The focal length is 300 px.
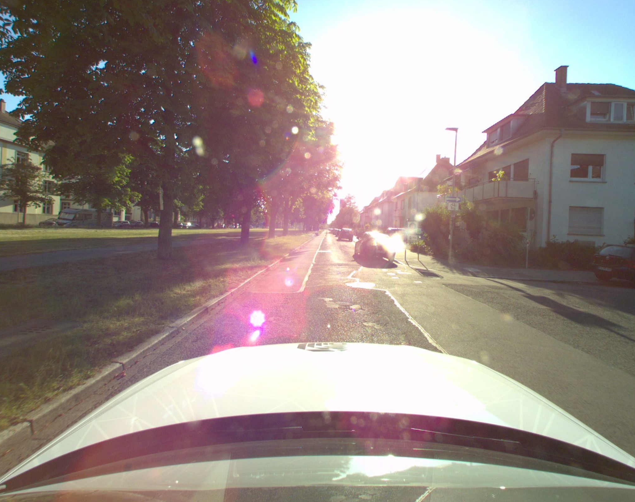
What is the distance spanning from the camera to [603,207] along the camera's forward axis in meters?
15.8

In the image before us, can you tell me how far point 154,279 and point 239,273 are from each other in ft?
8.18

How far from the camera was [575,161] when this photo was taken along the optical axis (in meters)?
15.6

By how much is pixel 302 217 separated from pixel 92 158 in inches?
2069

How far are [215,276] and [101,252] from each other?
5960 millimetres

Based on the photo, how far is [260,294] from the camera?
7.32 meters

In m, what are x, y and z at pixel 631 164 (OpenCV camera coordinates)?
(16.31, -4.45, 15.47)

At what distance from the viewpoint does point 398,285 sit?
837 centimetres

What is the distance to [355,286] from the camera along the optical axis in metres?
8.10

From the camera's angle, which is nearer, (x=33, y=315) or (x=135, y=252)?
(x=33, y=315)

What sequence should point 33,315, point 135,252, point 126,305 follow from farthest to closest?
point 135,252
point 126,305
point 33,315

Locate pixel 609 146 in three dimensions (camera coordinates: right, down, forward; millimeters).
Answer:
(15195, -5372, 15431)

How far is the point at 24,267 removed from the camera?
7.39 metres

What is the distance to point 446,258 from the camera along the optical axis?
1730 centimetres

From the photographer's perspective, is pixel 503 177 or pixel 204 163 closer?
pixel 204 163

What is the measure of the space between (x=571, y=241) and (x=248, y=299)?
57.2 feet

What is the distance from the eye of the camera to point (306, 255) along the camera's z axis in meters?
17.9

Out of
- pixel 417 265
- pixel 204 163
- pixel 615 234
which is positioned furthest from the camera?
pixel 615 234

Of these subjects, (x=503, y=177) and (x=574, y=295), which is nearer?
(x=574, y=295)

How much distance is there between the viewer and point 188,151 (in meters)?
8.36

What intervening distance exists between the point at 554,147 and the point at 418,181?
91.0 feet

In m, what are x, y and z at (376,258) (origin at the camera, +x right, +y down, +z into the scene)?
(3.18, 0.39, 16.53)

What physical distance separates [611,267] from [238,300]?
12.8 m
